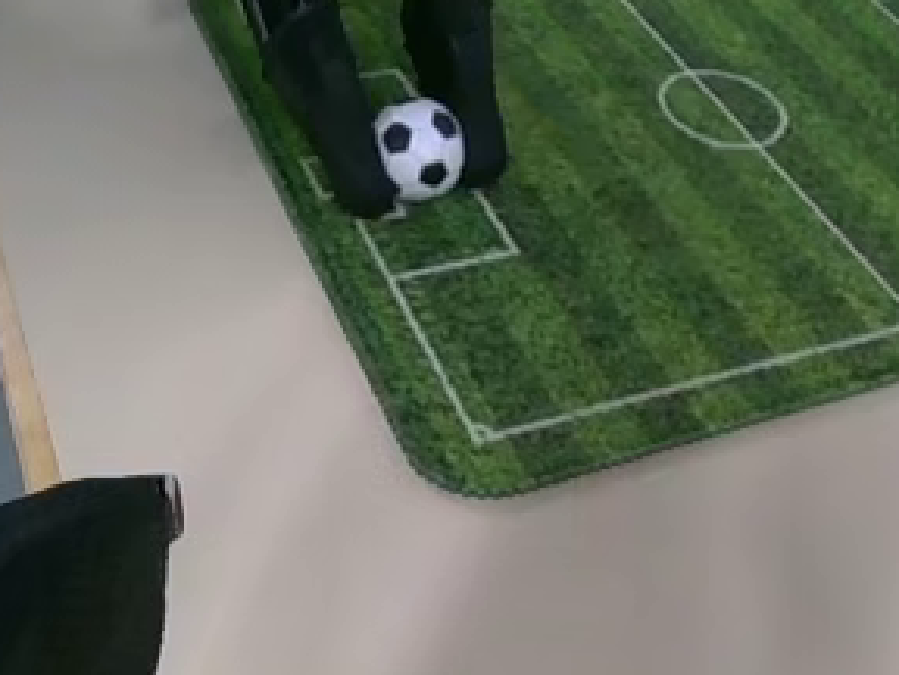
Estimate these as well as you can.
### Hey, how wide's the tiny black-and-white soccer ball in m?
Looks like 0.019 m.

### camera to the tiny black-and-white soccer ball distance pls
Answer in m.
It's 0.270 m away.

